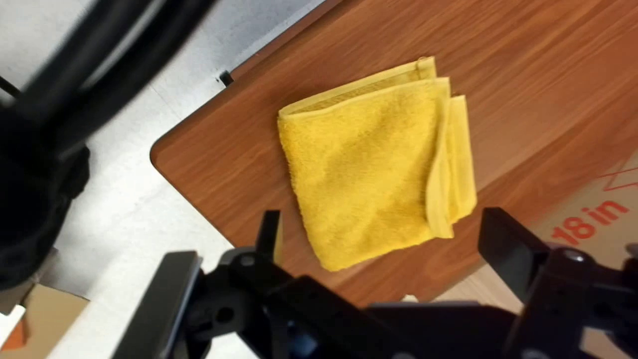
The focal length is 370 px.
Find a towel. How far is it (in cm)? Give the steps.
Pixel: (369, 170)
Opposite edges: (293, 189), (469, 138)
Size in the image = √((469 - 293)² + (189 - 138)²) = 183 px
Physical size ≈ 17.5 cm
Depth = focal length · physical size / size in the image = 370 · 17.5 / 183 = 35.4 cm
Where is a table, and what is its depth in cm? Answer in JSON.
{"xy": [523, 65], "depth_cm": 35.3}
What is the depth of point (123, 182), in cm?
106.1
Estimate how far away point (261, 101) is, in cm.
31.3
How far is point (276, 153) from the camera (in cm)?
33.3
